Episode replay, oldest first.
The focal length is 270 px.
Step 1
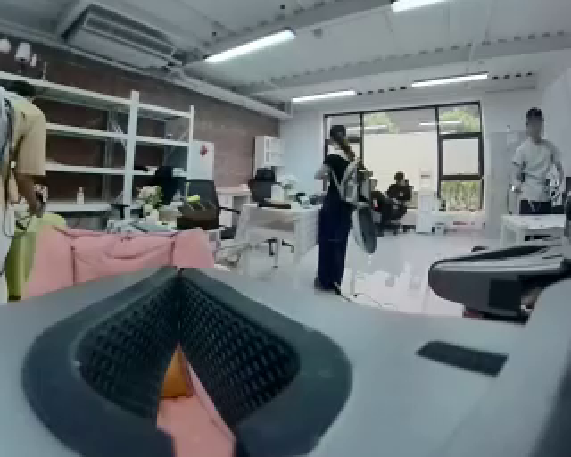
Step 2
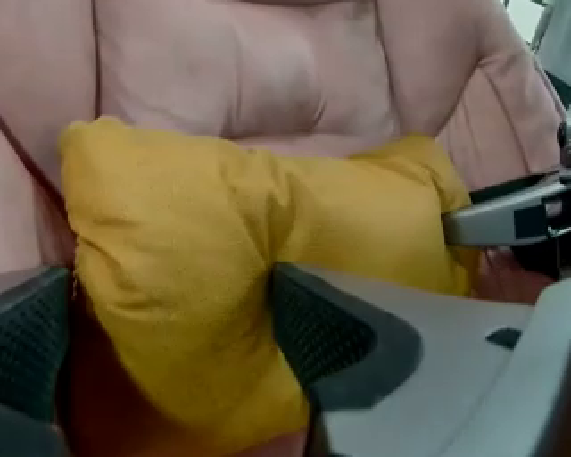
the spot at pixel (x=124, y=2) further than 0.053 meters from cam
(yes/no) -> yes
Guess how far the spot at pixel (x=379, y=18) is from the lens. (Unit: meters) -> 0.29 meters
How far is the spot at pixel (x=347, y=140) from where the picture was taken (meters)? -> 0.30 meters
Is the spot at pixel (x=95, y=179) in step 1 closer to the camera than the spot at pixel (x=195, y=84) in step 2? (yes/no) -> no
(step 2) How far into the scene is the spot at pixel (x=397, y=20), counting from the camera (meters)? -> 0.29 meters
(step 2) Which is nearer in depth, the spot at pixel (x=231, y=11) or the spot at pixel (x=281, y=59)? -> the spot at pixel (x=231, y=11)
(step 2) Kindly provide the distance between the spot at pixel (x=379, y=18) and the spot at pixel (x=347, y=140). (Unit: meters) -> 0.17 meters
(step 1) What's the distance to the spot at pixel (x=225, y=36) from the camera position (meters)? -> 2.89 meters
